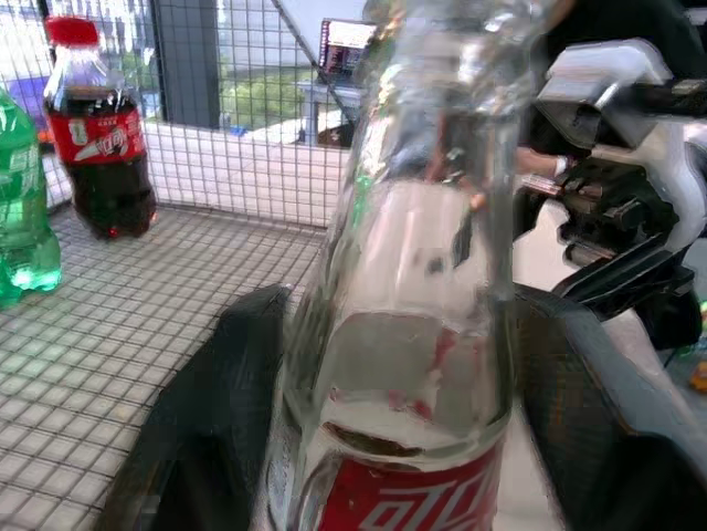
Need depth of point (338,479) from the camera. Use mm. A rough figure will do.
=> 81 millimetres.
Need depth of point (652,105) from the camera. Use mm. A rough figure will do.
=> 158 millimetres.
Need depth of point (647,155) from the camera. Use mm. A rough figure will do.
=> 177 millimetres.
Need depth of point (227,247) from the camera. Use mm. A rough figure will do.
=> 358 millimetres.
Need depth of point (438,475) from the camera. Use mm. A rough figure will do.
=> 79 millimetres.
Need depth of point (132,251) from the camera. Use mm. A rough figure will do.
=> 339 millimetres.
